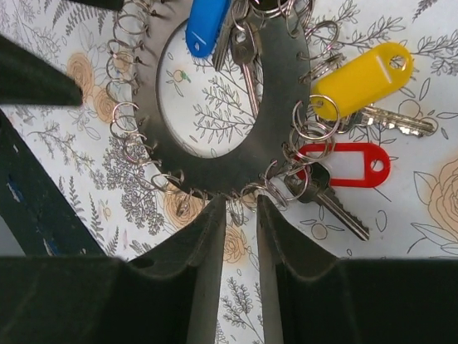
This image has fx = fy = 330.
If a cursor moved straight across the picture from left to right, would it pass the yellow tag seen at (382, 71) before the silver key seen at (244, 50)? no
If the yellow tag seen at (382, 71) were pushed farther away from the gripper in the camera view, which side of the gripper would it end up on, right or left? right
